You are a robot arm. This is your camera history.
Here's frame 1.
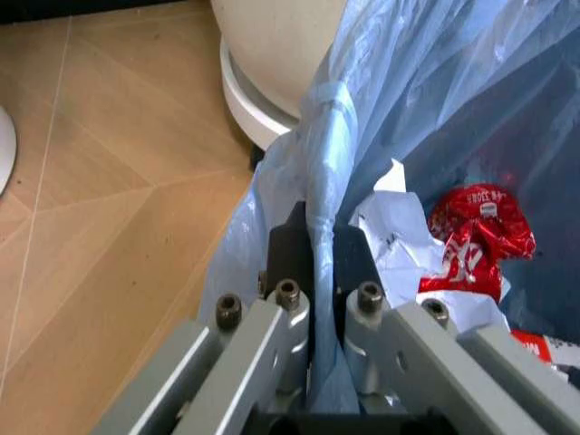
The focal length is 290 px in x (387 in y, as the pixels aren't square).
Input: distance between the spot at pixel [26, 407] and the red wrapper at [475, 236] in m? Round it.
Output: 0.56 m.
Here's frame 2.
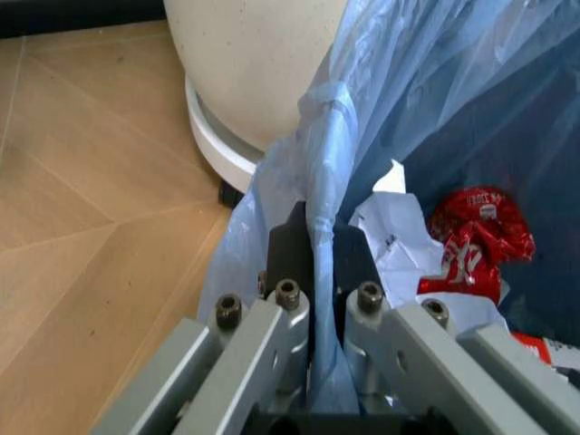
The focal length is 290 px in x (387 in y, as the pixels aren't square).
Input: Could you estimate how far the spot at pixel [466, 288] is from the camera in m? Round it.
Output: 0.21 m.
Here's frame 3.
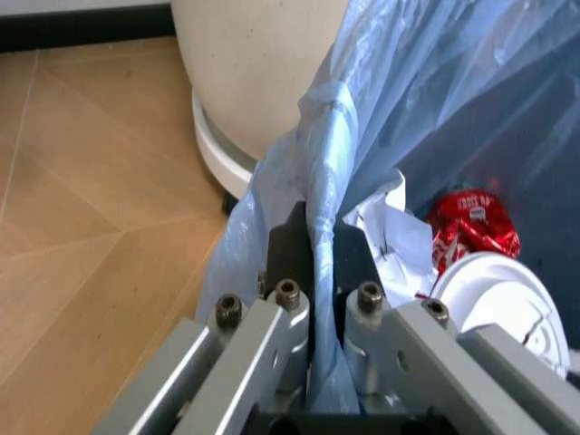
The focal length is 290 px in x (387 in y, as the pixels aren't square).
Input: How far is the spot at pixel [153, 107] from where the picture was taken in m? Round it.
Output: 0.66 m.
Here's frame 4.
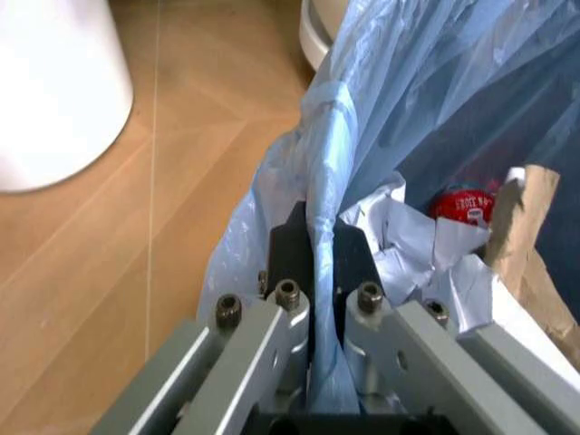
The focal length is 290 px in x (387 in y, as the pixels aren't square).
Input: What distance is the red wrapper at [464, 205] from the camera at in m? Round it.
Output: 0.23 m.
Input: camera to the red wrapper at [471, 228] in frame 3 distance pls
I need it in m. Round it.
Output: 0.22 m.
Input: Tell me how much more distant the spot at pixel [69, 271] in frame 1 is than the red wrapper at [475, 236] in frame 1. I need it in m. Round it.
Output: 0.26 m.
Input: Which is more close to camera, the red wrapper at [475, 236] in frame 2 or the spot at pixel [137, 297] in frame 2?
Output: The red wrapper at [475, 236] in frame 2.
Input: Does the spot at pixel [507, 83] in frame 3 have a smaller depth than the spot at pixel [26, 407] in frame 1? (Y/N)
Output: Y.
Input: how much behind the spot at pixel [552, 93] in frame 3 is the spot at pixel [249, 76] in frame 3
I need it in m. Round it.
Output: 0.16 m.
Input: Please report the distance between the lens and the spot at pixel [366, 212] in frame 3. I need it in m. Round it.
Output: 0.19 m.
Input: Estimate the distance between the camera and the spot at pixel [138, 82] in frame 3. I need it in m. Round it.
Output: 0.70 m.
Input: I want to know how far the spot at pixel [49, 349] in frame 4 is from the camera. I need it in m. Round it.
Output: 0.44 m.
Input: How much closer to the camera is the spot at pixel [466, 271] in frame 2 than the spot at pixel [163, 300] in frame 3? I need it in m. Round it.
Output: 0.28 m.
